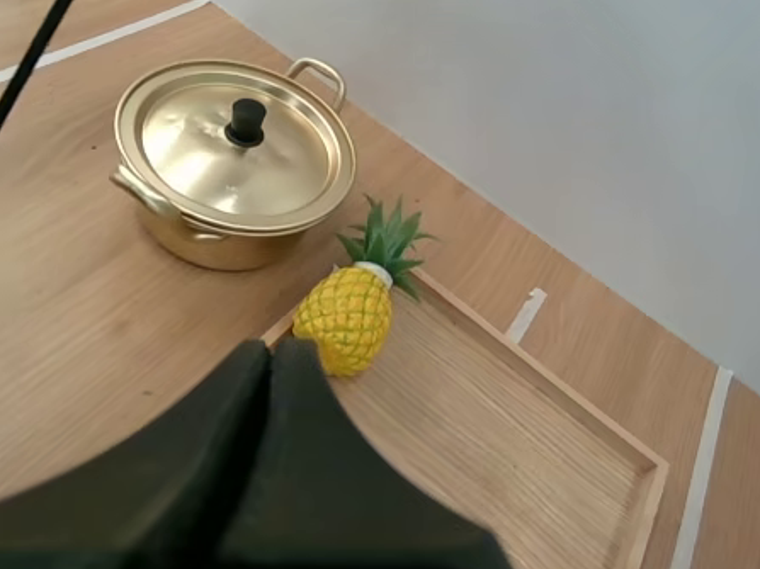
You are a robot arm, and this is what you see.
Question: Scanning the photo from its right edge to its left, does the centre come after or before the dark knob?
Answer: before

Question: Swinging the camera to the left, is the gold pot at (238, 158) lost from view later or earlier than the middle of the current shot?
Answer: later

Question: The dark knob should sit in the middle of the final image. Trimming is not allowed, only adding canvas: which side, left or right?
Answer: left

